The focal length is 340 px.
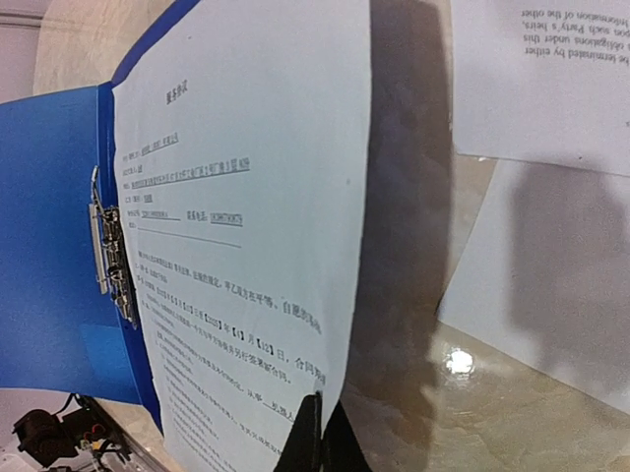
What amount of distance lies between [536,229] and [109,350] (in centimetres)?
33.2

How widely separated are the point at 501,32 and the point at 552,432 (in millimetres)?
145

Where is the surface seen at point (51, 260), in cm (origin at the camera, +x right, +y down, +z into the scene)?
(-23.5, 2.2, 23.3)

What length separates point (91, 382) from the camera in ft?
0.851

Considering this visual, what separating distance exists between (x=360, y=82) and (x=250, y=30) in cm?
5.7

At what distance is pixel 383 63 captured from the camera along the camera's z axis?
108 millimetres

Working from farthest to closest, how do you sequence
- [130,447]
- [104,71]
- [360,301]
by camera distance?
[130,447]
[104,71]
[360,301]

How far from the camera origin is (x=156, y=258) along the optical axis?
191mm

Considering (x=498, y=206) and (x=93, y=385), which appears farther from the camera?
(x=93, y=385)

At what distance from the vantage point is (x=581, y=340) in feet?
0.278

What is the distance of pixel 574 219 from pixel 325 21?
0.107 m

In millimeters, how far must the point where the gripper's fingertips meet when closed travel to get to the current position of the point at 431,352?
49

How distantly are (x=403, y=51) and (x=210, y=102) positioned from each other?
0.087 meters

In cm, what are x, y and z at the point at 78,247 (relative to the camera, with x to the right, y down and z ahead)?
(-20.5, 1.1, 23.9)

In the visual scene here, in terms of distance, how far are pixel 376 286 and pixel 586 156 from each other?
0.087 metres

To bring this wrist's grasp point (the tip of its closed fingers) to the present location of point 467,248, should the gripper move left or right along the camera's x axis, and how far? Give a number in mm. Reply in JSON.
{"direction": "right", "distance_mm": 49}

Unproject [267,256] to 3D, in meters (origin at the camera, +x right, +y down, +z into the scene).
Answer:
(-0.019, 0.008, 0.129)

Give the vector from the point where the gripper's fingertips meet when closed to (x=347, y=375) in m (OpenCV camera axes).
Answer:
(0.013, 0.009, 0.045)

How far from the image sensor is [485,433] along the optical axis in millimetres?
107

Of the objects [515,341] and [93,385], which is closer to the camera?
[515,341]

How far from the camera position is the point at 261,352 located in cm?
13.5

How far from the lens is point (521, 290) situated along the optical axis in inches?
3.75

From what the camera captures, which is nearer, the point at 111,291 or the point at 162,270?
the point at 162,270

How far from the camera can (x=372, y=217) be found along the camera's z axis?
0.397ft

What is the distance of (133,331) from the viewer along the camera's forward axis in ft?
0.836

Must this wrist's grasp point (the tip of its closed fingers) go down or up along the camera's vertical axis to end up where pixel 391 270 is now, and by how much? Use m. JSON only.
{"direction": "up", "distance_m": 0.040}

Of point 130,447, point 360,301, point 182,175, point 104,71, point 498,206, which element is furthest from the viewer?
point 130,447
